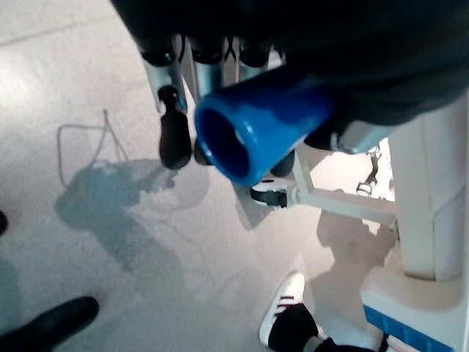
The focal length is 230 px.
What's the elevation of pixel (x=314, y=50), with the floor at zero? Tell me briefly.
Pixel (x=314, y=50) is 51.3 centimeters above the floor.
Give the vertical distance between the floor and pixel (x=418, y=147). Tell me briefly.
Pixel (x=418, y=147) is 46.8 centimeters above the floor.
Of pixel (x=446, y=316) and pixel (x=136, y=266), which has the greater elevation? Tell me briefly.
The one that's higher is pixel (x=446, y=316).
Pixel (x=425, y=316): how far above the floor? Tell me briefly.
Pixel (x=425, y=316) is 48.8 centimeters above the floor.
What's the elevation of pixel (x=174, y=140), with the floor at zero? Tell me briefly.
Pixel (x=174, y=140) is 44.8 centimeters above the floor.
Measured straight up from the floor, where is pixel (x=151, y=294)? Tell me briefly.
Pixel (x=151, y=294) is 0.0 centimeters above the floor.
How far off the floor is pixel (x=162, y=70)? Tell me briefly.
Measured up from the floor, pixel (x=162, y=70) is at 44.4 centimeters.
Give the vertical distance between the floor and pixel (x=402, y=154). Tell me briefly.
Pixel (x=402, y=154) is 45.2 centimeters above the floor.
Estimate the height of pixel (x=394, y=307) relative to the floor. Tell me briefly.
Measured up from the floor, pixel (x=394, y=307) is at 45.2 centimeters.
